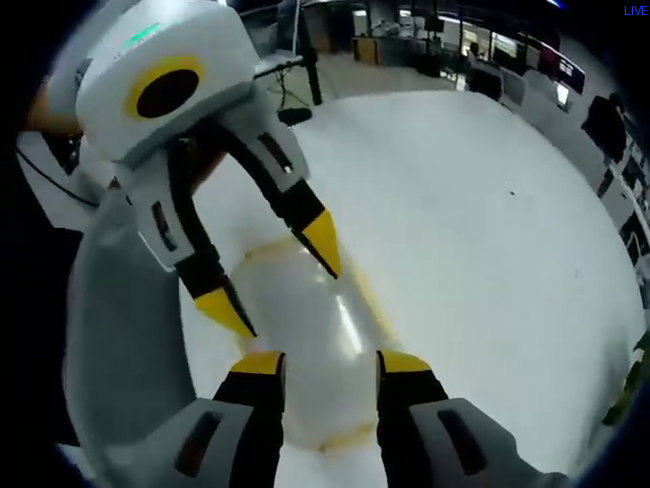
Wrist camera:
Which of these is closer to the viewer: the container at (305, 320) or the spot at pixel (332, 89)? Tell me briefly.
The container at (305, 320), it seems.
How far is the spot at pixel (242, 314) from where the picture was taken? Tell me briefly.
Looks like 12.2 centimeters.
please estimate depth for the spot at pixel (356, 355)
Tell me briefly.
About 20.6 centimeters from the camera.
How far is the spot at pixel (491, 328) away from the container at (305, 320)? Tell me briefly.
That's roughly 22.6 centimeters.
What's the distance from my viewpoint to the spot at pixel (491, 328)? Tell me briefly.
19.2 centimeters from the camera.
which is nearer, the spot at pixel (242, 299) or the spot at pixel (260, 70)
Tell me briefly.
The closer one is the spot at pixel (242, 299).
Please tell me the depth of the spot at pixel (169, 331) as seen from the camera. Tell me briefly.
It's about 23.5 centimeters away.
